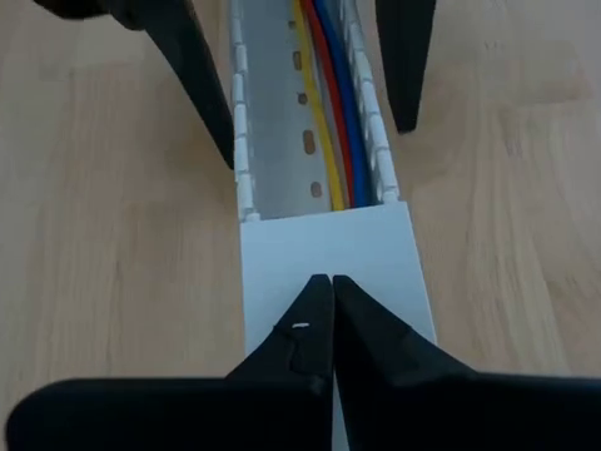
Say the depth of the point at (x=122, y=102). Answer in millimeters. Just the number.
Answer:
198
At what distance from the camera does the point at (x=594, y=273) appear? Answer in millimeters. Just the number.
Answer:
150
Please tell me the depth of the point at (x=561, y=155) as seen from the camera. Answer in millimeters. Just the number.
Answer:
168
